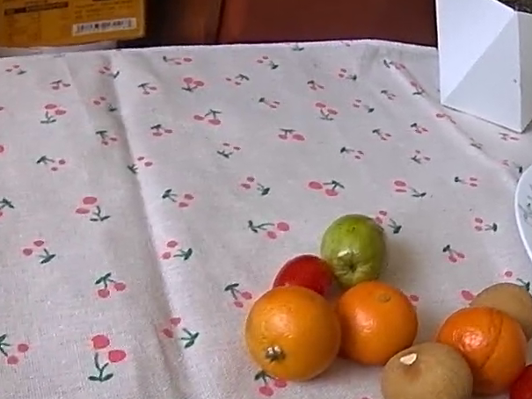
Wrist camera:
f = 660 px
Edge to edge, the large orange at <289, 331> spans 3.0 cm.
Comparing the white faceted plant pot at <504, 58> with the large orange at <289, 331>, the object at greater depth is the white faceted plant pot.
